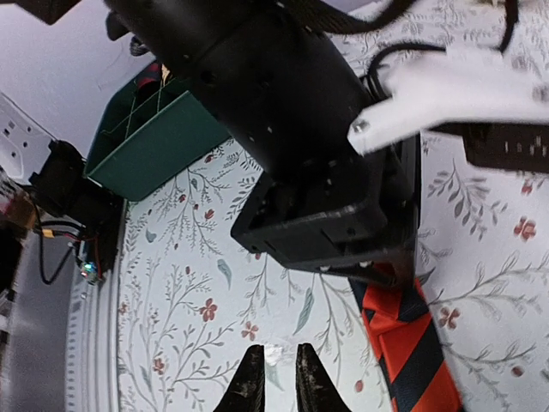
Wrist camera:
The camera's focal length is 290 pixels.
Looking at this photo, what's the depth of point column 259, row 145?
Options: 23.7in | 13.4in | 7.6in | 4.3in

4.3in

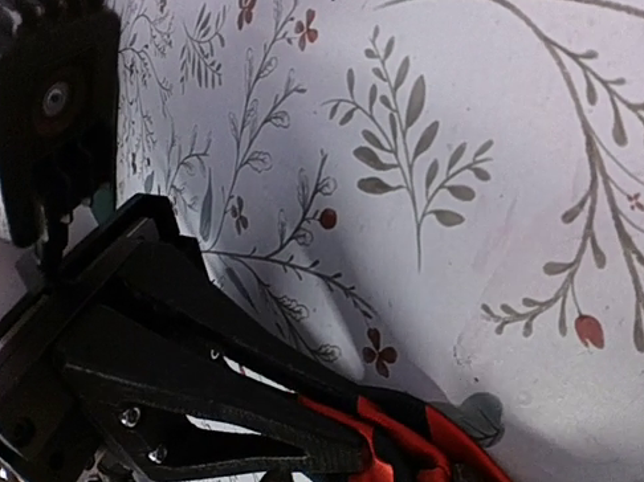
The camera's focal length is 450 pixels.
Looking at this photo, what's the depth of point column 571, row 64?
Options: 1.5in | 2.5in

2.5in

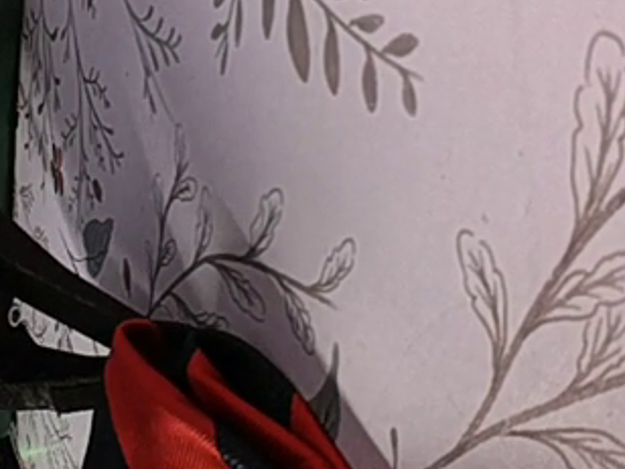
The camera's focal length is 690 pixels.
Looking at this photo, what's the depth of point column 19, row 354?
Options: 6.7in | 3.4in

6.7in

